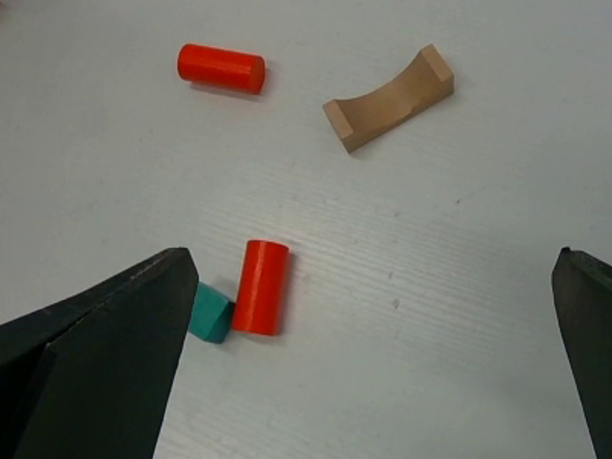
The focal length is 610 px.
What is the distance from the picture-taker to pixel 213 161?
37.8 cm

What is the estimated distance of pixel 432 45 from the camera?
36.3cm

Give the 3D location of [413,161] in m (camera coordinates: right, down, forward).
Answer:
(0.064, -0.040, 0.349)

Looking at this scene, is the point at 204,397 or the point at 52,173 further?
the point at 52,173

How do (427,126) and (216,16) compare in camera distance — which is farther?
(216,16)

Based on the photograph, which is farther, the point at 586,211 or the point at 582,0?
the point at 582,0

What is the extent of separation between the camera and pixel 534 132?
336 mm

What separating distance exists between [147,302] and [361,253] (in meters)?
0.226

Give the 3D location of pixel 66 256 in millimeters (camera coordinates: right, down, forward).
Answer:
(-145, 15, 386)

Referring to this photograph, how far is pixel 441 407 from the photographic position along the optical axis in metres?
0.315

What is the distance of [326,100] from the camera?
37.1cm

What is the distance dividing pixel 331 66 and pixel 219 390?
0.203 m

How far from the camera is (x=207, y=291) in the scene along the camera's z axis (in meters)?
0.335

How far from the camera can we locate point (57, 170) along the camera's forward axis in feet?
1.319

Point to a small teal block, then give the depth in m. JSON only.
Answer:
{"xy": [208, 314], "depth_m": 0.331}

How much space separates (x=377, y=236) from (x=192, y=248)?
110mm

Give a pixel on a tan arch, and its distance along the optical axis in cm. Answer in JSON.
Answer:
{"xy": [390, 100], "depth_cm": 35.3}

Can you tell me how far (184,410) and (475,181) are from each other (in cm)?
20.6

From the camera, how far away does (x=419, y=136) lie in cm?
35.1
